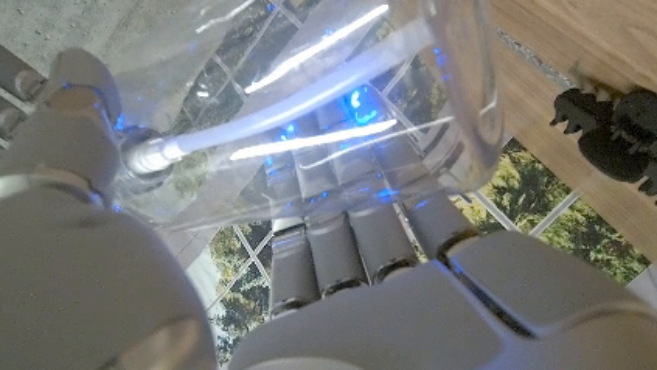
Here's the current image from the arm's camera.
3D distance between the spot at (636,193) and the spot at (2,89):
496 mm
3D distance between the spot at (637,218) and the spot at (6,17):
1014 mm
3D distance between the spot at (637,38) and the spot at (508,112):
288 mm
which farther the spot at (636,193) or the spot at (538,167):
The spot at (538,167)
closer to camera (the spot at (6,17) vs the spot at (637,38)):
The spot at (637,38)
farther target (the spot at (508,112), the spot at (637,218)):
The spot at (508,112)
